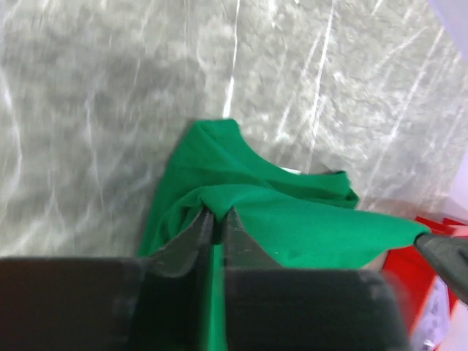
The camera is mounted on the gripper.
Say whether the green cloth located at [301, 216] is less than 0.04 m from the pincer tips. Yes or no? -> No.
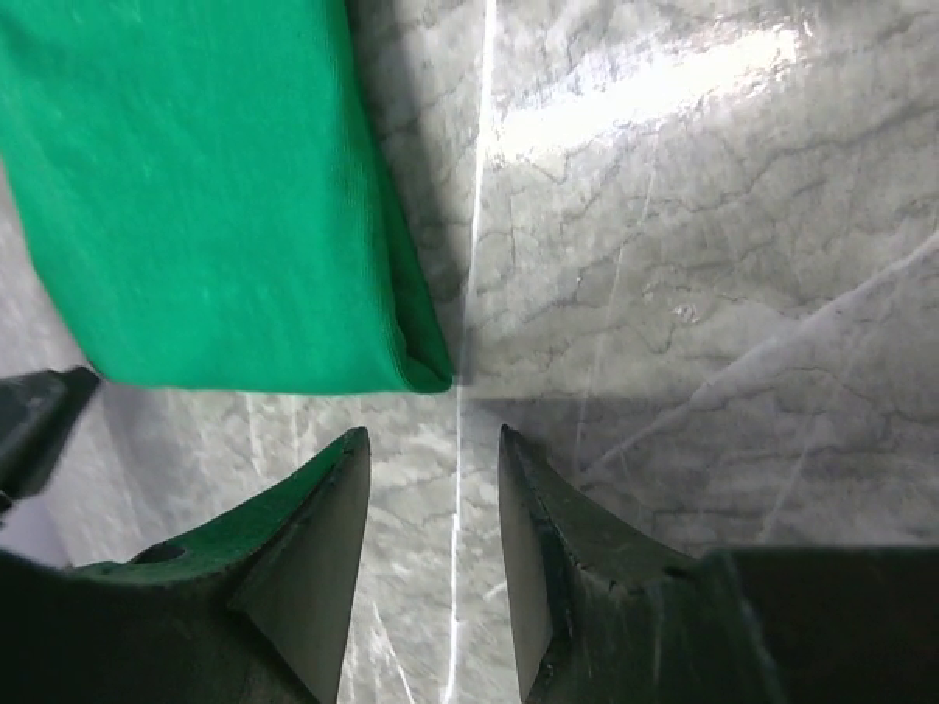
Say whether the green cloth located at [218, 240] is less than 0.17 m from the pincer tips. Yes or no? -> Yes.
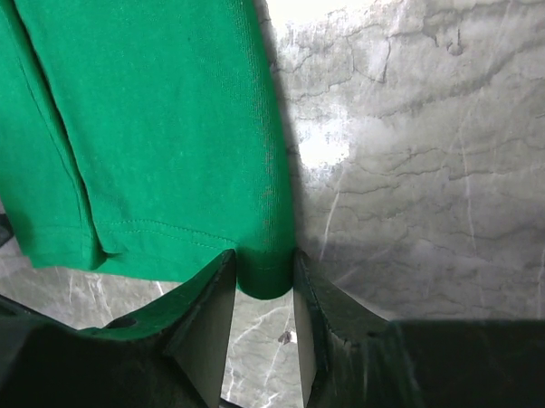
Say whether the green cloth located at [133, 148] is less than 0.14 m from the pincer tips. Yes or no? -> Yes.
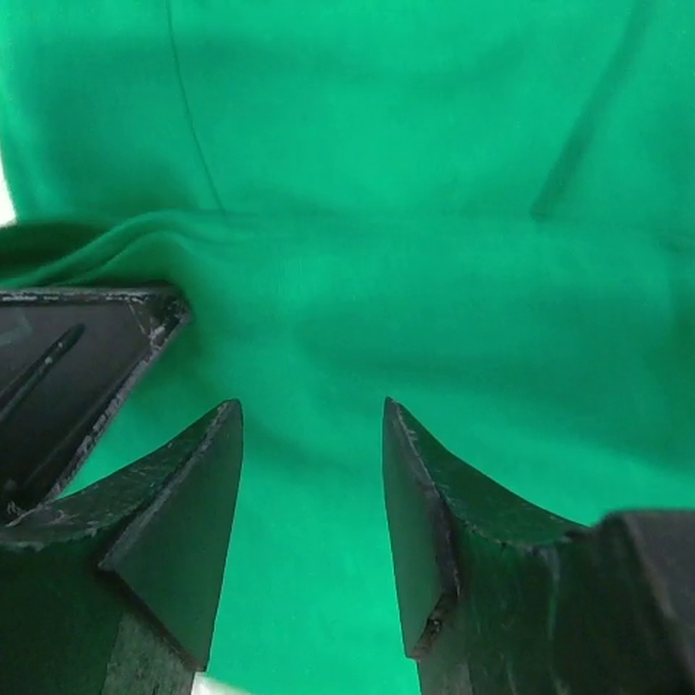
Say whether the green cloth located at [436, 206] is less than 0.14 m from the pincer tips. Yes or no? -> Yes.
